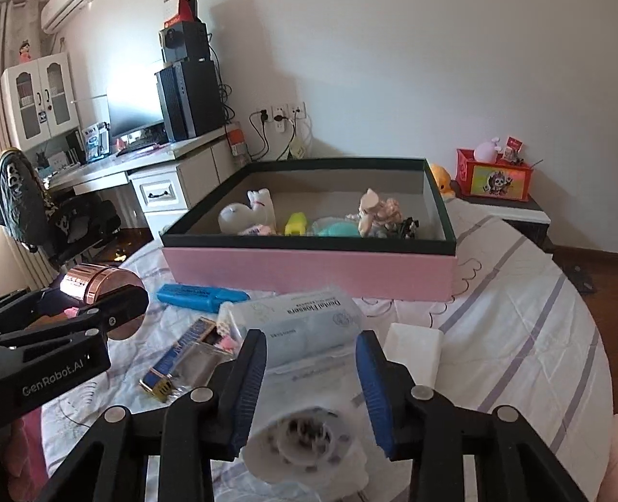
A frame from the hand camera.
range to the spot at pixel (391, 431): 6.4 cm.
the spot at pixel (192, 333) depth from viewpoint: 21.8 cm.
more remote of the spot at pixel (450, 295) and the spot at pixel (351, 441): The spot at pixel (450, 295).
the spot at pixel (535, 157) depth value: 110.1 cm.
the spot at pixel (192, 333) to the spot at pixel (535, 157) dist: 158.9 cm.
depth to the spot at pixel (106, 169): 114.5 cm.
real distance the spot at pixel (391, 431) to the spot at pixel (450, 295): 19.3 cm.
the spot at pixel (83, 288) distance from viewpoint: 13.7 cm.
